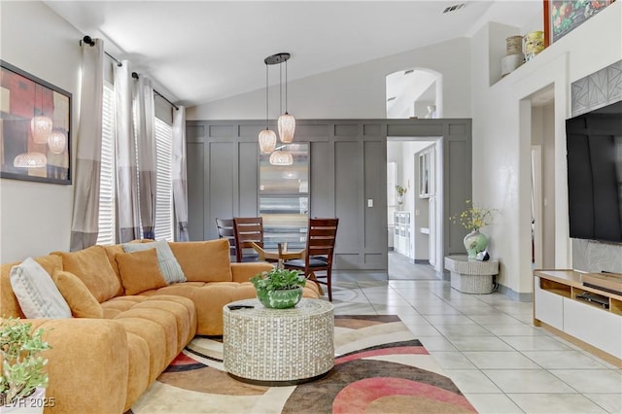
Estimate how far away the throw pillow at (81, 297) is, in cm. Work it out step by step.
Endpoints: (54, 272), (103, 317)
True span ≈ 38.5 cm
Span in pixels = √((103 − 54)² + (317 − 272)²) = 67 px
Focal length ≈ 440 px
Depth = focal length × true span / span in pixels = 440 × 38.5 / 67 = 252.8 cm
